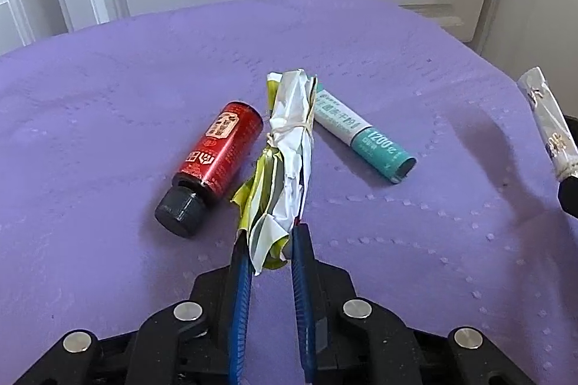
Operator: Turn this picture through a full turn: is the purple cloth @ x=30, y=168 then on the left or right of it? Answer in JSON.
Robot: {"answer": "left"}
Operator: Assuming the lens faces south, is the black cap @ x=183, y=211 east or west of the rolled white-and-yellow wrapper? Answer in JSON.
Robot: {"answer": "east"}
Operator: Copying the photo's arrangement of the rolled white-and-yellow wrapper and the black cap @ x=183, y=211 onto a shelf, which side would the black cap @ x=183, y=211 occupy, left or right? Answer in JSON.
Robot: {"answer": "left"}
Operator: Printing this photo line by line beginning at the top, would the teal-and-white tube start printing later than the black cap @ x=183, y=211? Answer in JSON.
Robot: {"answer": "no"}
